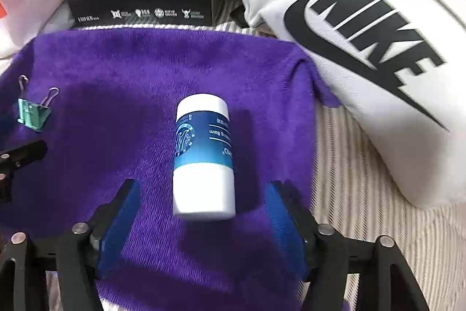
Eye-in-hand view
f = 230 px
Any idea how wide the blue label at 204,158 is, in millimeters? 33 mm.
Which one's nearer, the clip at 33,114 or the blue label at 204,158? The blue label.
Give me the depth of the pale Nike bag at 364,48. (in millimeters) 111 mm.
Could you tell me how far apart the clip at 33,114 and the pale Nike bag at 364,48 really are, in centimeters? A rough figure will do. 28 cm.
